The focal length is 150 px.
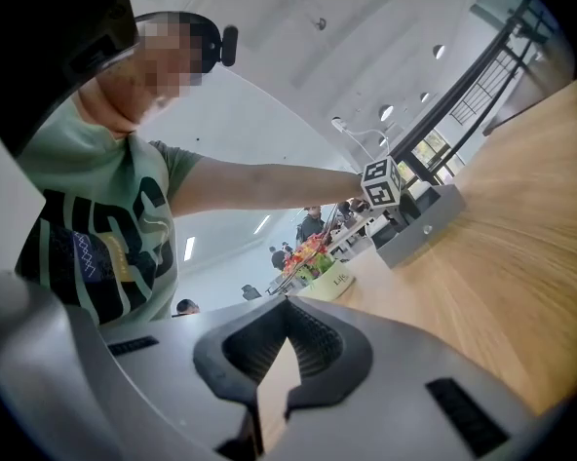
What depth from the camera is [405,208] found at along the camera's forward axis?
0.32 metres

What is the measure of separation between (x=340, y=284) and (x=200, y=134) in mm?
3437

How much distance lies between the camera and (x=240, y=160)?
12.609 feet

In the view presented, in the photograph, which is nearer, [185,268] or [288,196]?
[288,196]

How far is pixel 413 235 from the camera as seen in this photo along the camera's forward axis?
283mm

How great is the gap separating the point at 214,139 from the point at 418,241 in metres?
3.68

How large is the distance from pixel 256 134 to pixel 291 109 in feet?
7.79

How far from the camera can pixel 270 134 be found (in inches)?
141.74

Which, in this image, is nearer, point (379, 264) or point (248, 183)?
point (248, 183)

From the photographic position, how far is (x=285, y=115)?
319.9 centimetres

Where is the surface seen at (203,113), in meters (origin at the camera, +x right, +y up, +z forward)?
(-1.548, 2.107, 2.004)

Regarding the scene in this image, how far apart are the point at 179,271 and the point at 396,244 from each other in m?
6.29

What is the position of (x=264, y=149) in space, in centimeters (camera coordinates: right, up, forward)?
(-72.0, 242.9, 404.7)

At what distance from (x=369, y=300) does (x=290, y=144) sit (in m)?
5.20

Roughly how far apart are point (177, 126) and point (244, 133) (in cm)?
153.4

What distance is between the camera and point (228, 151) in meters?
3.28

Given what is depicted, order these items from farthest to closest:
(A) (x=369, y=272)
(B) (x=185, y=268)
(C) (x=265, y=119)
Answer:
1. (B) (x=185, y=268)
2. (C) (x=265, y=119)
3. (A) (x=369, y=272)

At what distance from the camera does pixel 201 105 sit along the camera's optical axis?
1.84 meters

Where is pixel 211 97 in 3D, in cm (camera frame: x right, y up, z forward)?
(-132.6, 227.8, 183.0)

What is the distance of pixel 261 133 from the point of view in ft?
11.01

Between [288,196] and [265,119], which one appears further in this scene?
[265,119]

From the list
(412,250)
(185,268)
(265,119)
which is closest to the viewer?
(412,250)

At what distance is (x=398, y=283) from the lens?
0.23 metres
